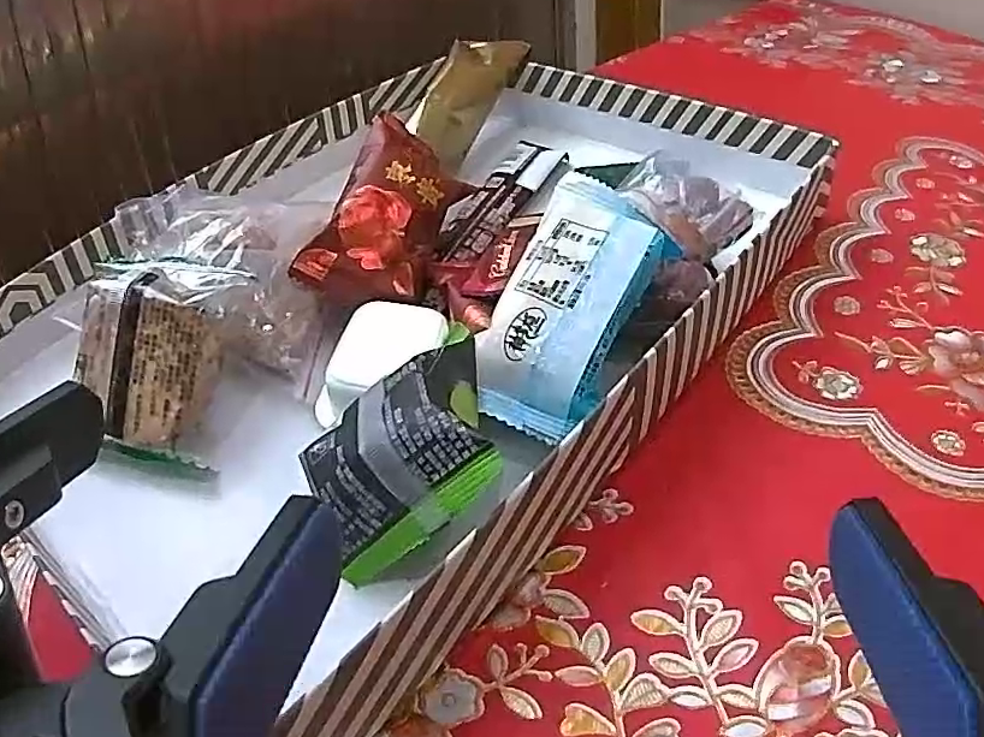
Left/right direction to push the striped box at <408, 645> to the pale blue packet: right.
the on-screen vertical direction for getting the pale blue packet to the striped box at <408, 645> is down
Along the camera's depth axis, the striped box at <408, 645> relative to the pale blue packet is closer.
